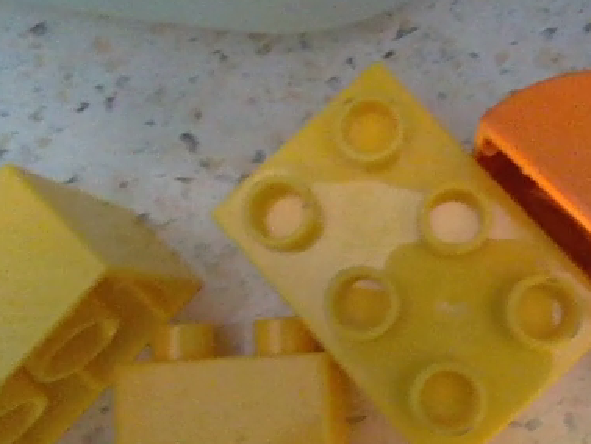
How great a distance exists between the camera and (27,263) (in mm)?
77

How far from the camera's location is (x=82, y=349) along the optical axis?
0.304 feet

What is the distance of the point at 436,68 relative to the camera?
102 mm

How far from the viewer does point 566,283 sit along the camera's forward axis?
72mm

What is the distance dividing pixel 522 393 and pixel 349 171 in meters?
0.036

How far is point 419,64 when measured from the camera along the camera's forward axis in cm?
10.3

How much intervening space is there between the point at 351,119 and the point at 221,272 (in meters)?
0.037

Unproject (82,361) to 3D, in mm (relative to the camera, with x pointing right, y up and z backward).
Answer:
(-31, -21, -93)

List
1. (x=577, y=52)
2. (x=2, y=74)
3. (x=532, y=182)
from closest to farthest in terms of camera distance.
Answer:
(x=532, y=182) → (x=577, y=52) → (x=2, y=74)

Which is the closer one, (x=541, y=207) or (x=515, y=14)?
(x=541, y=207)

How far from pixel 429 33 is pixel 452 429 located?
0.214ft

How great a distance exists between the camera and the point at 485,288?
7.5cm

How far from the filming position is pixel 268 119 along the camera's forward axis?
0.107 metres

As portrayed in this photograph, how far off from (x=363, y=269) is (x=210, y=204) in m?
0.038

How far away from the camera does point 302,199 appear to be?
0.270 feet

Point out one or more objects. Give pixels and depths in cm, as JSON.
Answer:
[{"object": "stray yellow legos", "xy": [413, 308], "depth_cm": 7.7}]

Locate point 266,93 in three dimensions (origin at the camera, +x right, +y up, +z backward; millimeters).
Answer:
(-5, 22, -108)

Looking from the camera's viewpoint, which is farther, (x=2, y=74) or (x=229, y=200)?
(x=2, y=74)
